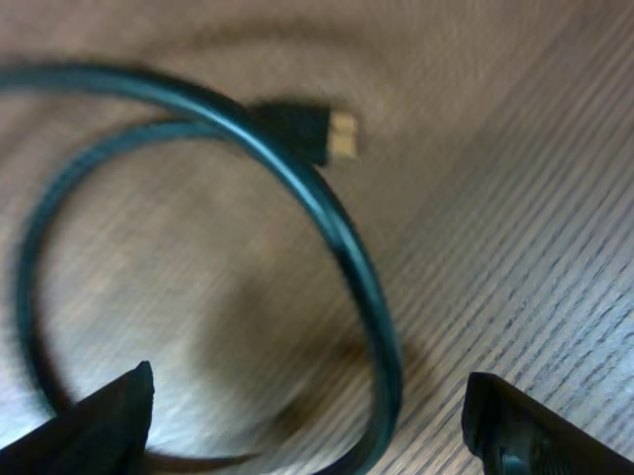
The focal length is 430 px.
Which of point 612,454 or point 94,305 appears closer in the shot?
point 612,454

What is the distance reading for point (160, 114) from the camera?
11.3 cm

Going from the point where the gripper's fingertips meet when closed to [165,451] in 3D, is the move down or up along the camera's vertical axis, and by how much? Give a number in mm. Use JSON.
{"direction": "down", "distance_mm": 21}

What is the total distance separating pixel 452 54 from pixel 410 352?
0.08 metres

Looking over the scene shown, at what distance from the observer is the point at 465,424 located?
3.98 inches

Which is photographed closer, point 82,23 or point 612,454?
point 612,454

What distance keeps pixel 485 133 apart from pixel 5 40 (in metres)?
0.13

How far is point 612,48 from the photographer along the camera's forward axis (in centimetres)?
10.9

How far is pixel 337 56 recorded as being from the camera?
11.2 cm

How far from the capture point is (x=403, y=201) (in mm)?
109

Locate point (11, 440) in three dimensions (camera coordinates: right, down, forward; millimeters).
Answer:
(-80, 53, 111)

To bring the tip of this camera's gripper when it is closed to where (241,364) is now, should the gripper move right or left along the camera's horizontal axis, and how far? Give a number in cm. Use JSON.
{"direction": "left", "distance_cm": 1.9}

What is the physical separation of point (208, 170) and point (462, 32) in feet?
0.25

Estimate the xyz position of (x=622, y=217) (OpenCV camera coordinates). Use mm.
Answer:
(77, -5, 107)

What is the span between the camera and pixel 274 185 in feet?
0.36

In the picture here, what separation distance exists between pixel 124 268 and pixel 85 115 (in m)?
0.04

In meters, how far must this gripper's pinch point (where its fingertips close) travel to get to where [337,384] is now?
0.01

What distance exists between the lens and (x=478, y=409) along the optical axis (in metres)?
0.09

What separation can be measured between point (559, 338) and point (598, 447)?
0.05 m

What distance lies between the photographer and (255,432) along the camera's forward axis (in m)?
0.11

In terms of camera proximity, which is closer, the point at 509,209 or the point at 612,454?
the point at 612,454

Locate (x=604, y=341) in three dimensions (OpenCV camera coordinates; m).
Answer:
(0.071, 0.026, 0.106)

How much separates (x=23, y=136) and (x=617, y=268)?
15.9 cm

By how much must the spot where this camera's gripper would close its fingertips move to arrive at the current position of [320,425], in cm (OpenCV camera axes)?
(0.2, 1.3, 1.3)

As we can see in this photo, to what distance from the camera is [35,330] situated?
0.368 ft
